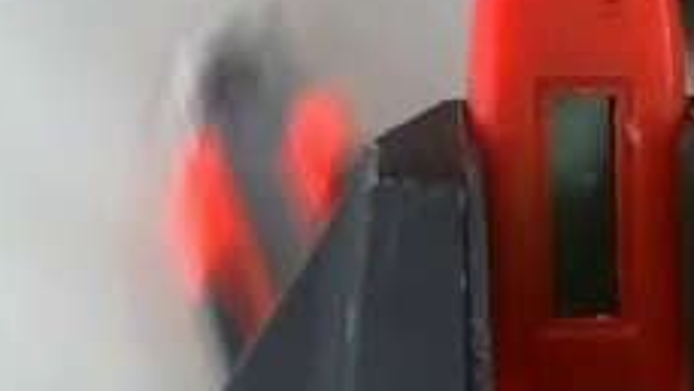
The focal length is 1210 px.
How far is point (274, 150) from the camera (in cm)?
20.1
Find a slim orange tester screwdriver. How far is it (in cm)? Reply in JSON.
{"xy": [574, 46], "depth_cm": 8.9}
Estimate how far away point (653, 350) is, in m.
0.089
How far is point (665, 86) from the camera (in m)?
0.089
